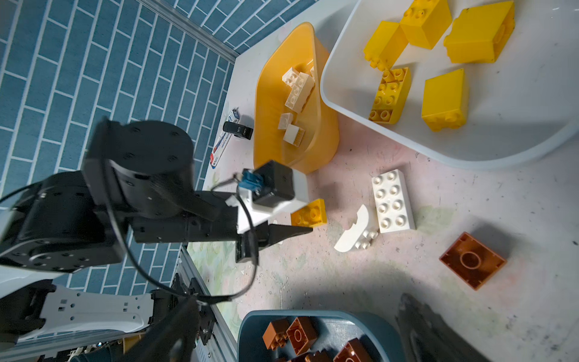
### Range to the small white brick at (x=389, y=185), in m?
about 0.23 m

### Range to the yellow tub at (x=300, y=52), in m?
about 0.39 m

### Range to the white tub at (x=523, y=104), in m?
about 0.18 m

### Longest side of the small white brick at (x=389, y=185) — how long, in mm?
about 62 mm

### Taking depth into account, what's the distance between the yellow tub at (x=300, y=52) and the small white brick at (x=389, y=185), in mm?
about 306 mm

